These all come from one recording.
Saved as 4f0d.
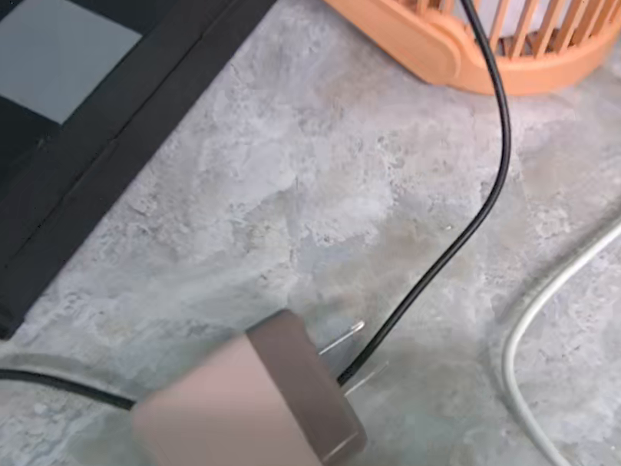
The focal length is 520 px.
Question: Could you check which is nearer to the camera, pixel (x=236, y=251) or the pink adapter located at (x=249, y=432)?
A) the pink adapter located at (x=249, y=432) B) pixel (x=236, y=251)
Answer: A) the pink adapter located at (x=249, y=432)

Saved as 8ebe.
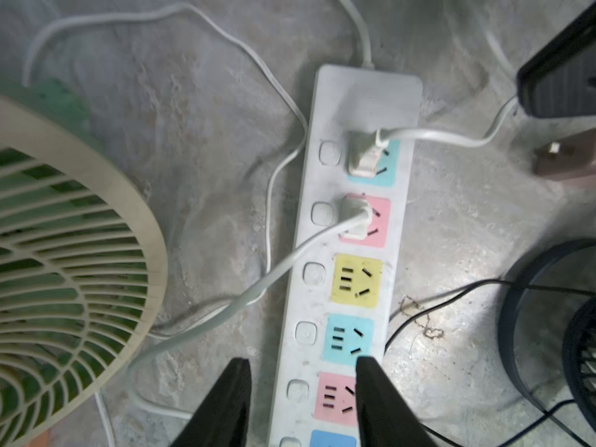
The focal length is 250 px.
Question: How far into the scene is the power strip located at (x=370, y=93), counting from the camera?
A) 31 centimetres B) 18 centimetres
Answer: B) 18 centimetres

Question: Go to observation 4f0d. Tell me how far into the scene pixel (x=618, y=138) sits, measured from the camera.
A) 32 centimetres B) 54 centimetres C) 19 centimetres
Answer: C) 19 centimetres

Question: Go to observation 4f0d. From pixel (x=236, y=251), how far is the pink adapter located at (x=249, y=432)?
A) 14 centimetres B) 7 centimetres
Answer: B) 7 centimetres

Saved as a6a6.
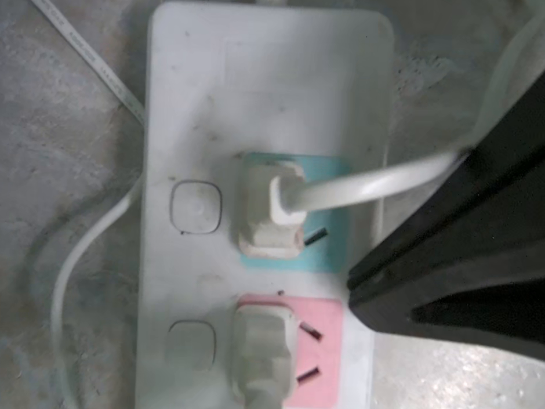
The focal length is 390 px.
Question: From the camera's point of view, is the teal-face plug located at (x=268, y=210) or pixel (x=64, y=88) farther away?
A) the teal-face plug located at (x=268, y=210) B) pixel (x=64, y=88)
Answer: B) pixel (x=64, y=88)

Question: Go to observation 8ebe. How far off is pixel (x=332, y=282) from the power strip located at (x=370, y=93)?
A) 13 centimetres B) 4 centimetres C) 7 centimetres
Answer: A) 13 centimetres

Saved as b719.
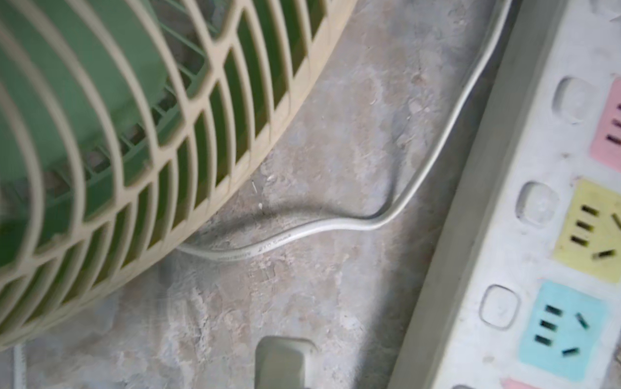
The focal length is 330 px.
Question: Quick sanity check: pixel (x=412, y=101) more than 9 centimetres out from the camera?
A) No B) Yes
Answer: B) Yes

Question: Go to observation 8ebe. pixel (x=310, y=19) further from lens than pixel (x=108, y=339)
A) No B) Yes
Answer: B) Yes

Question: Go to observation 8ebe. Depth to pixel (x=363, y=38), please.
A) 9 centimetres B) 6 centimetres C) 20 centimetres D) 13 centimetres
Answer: C) 20 centimetres

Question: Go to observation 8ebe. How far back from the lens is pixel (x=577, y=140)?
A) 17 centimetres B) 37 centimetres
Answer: A) 17 centimetres

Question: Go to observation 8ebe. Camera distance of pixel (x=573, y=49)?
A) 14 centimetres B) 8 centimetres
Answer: B) 8 centimetres

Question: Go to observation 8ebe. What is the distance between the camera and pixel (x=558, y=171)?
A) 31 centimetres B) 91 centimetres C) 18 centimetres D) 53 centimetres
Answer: C) 18 centimetres

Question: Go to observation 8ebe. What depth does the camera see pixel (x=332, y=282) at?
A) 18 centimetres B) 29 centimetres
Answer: A) 18 centimetres

